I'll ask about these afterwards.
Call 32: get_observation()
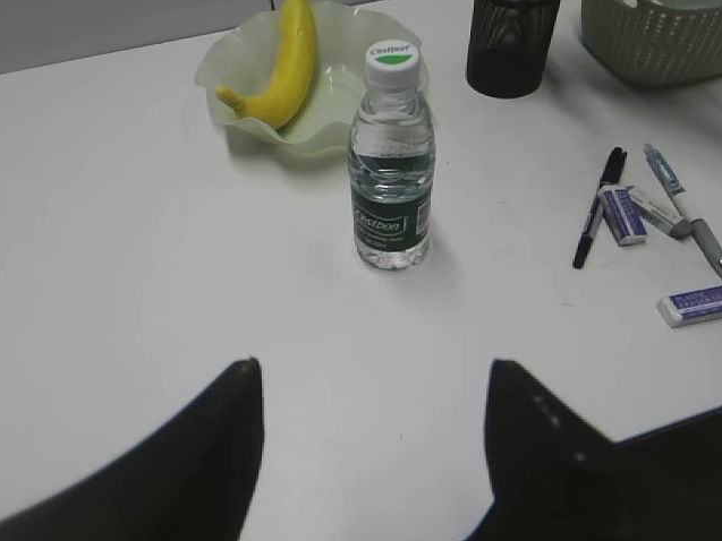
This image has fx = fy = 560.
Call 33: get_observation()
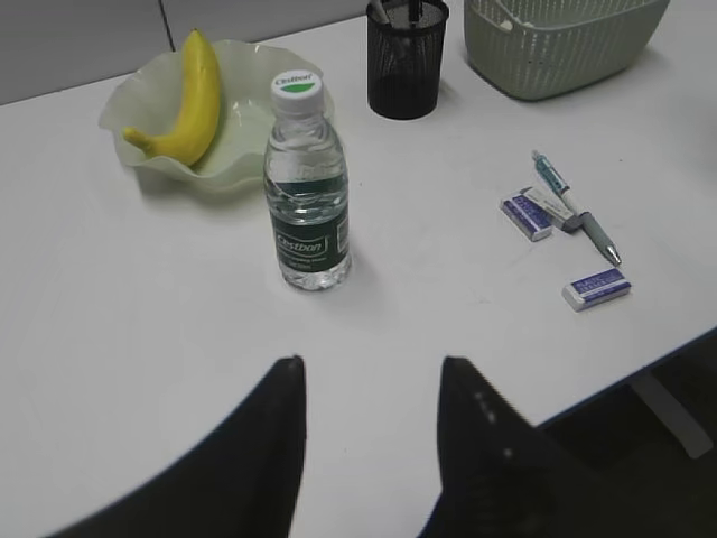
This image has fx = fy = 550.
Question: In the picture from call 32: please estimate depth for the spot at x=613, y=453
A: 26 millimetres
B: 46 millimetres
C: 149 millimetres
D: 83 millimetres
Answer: D

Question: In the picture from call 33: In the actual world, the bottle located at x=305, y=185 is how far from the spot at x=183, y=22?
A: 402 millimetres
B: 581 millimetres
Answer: A

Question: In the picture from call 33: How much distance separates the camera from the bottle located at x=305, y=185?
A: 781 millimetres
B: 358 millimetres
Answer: B

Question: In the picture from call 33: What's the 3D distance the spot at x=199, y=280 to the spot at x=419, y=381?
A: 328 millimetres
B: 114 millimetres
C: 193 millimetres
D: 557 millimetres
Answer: C

